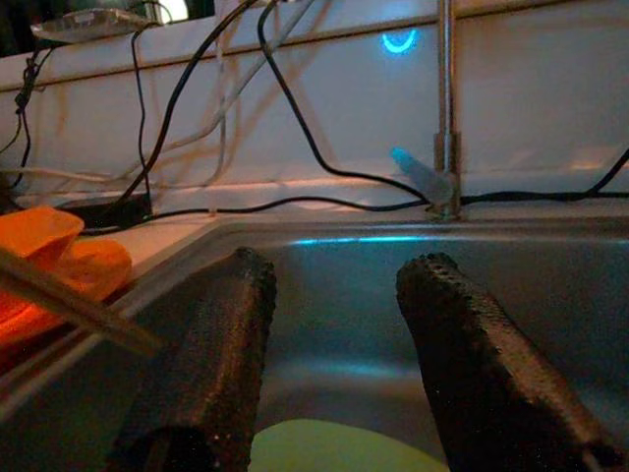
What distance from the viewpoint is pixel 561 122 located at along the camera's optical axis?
40.0cm

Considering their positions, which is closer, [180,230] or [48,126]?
[180,230]

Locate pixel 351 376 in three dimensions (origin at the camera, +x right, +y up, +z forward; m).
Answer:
(0.041, -0.154, 0.417)

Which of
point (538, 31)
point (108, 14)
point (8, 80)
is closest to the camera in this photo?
point (538, 31)

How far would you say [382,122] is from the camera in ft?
1.441

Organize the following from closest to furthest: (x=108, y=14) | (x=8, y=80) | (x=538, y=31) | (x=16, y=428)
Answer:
1. (x=16, y=428)
2. (x=538, y=31)
3. (x=108, y=14)
4. (x=8, y=80)

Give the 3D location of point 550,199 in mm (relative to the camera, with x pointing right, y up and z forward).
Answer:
(252, 34, 410)

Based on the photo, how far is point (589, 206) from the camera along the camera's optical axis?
1.277ft

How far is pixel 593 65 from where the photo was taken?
1.235ft

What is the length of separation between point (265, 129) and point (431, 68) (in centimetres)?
20.4

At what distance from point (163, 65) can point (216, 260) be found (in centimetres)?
27.0

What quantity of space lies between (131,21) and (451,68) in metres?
0.372

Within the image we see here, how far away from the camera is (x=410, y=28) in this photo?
402 millimetres

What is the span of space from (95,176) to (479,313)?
0.619 meters

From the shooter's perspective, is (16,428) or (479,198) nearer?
(16,428)

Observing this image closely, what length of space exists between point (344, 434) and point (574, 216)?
0.302 metres

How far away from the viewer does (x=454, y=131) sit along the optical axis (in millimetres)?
382

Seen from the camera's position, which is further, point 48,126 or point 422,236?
point 48,126

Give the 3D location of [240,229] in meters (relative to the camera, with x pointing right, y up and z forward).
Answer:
(-0.084, 0.002, 0.456)

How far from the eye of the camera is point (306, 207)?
494mm

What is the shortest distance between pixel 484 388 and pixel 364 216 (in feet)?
1.290

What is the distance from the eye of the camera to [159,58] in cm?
47.5

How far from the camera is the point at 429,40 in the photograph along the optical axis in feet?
1.309
